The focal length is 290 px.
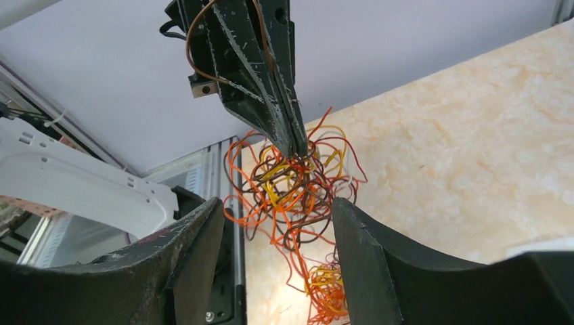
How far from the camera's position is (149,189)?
14.55 inches

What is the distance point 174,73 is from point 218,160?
0.205m

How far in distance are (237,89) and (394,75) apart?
1.740 feet

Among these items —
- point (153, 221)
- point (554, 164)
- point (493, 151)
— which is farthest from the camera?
point (493, 151)

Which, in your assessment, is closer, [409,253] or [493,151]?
[409,253]

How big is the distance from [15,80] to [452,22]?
0.840 meters

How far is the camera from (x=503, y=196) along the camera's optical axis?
388mm

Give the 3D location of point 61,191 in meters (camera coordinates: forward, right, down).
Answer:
(0.297, -0.232, 0.028)

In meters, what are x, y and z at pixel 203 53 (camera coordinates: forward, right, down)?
(0.204, -0.059, -0.077)

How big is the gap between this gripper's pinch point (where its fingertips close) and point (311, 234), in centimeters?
32.8

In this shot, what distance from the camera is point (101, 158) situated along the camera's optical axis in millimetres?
676

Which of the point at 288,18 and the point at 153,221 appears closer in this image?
the point at 288,18

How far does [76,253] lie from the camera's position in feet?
2.101

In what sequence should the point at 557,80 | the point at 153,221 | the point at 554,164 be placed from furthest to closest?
the point at 557,80 → the point at 554,164 → the point at 153,221

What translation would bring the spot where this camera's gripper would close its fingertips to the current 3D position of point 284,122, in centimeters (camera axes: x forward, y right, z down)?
(1.5, 0.3, -4.4)

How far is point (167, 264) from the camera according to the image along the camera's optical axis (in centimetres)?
7.7

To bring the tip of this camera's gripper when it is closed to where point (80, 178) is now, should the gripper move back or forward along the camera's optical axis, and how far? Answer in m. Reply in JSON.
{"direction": "forward", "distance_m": 0.153}

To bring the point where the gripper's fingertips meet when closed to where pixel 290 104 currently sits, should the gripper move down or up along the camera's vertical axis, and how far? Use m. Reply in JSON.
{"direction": "up", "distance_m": 0.054}

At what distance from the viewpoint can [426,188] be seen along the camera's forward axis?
1.436ft

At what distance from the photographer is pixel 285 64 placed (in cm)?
16.9

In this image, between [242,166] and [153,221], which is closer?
[153,221]

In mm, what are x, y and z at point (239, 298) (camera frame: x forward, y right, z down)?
(436, -72, 200)

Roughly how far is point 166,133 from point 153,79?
0.134 m

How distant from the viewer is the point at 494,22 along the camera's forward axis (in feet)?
1.914

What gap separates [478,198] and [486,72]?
0.280 meters

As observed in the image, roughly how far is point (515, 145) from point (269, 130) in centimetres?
42.6

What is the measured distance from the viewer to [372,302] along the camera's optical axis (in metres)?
0.087
